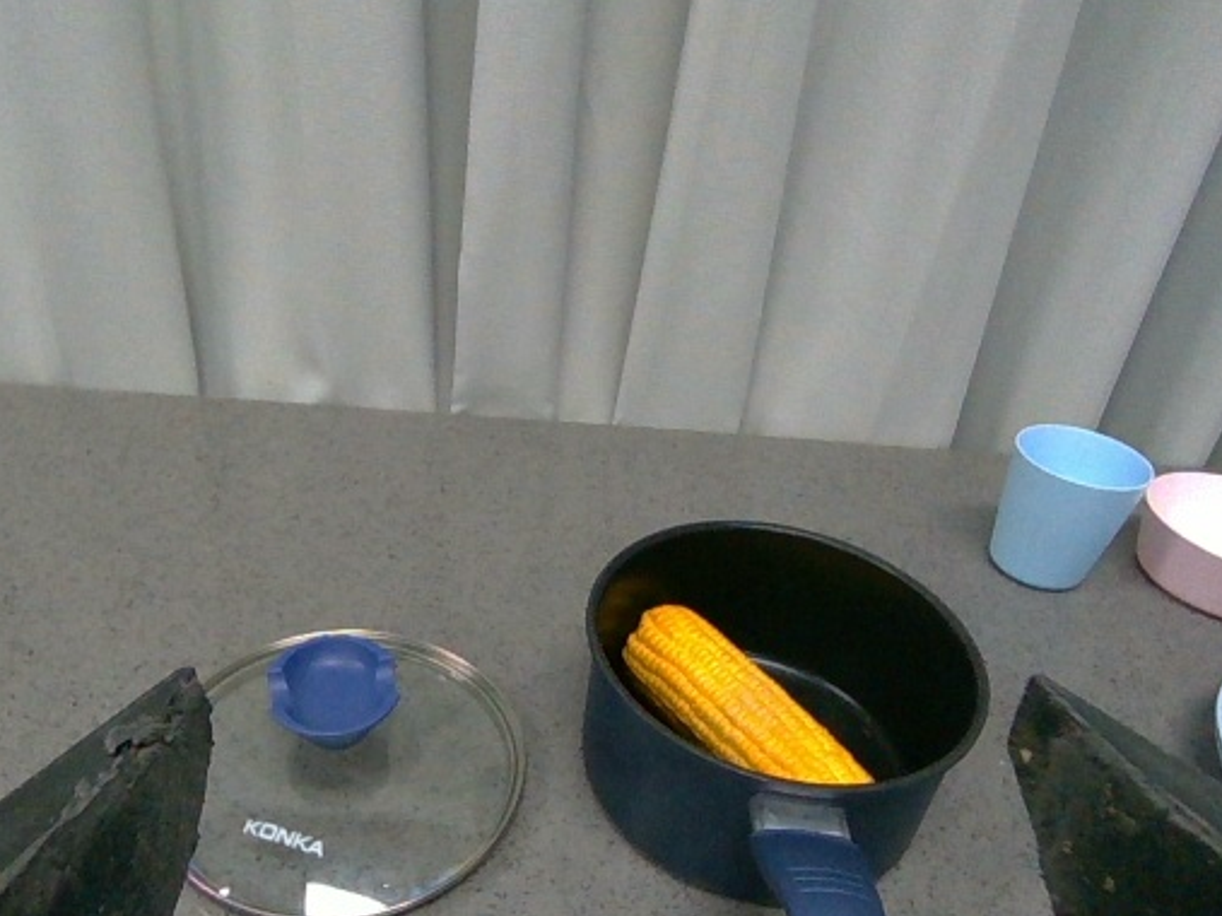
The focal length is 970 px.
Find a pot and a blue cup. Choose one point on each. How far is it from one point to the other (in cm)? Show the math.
Pot: at (861, 644), depth ~ 47.1 cm
Blue cup: at (1076, 483), depth ~ 54.5 cm
Offset across the image ~ 17.2 cm
Depth offset = 54.5 - 47.1 = 7.4 cm
Distance = sqrt(offset across the image**2 + depth offset**2) = sqrt(17.2**2 + 7.4**2) = 18.7 cm
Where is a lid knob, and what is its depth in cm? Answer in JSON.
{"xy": [336, 680], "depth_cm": 42.2}
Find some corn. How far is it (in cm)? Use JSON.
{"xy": [695, 671], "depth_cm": 43.1}
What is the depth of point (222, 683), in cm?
47.4
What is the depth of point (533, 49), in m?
0.578
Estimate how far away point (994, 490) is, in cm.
69.6
